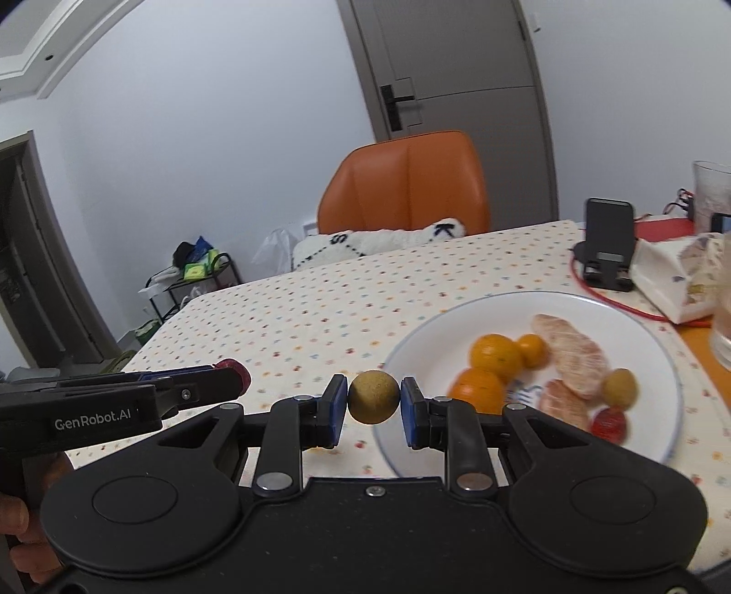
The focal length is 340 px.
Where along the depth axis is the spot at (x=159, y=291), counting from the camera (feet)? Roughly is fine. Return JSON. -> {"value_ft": 6}
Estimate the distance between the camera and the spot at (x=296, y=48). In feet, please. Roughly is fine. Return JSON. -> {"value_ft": 4}
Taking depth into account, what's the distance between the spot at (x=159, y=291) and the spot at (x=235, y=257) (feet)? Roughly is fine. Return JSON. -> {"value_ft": 2}
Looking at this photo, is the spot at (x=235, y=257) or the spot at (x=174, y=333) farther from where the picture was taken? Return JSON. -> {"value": "spot at (x=235, y=257)"}
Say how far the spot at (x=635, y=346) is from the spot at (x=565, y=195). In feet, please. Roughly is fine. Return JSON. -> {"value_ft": 5}
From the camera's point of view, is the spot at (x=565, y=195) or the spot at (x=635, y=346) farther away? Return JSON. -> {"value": "spot at (x=565, y=195)"}
